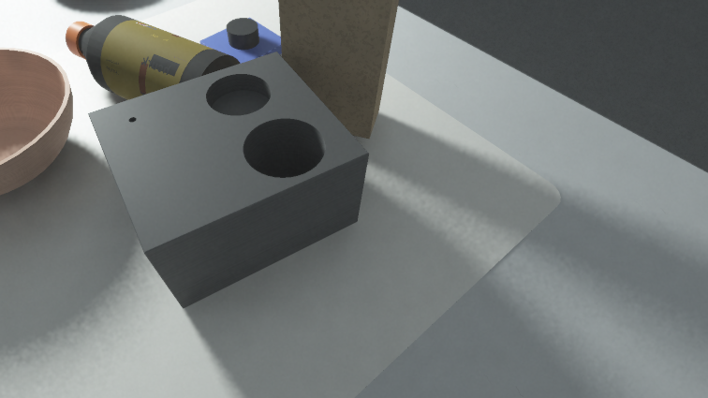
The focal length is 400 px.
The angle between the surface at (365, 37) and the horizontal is 90 degrees.
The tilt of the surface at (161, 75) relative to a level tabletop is 46 degrees.
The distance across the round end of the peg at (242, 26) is 3.0 centimeters.
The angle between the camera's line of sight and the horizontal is 52 degrees.
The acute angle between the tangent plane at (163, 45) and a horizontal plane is 5 degrees.
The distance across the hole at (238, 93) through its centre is 4.1 centimeters.
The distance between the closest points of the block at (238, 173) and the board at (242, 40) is 8.0 centimeters.
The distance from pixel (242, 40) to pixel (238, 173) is 21.8 centimeters.
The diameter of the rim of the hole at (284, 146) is 4.7 centimeters.
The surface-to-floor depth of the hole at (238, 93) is 1.3 centimeters.
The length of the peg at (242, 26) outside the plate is 1.5 centimeters.
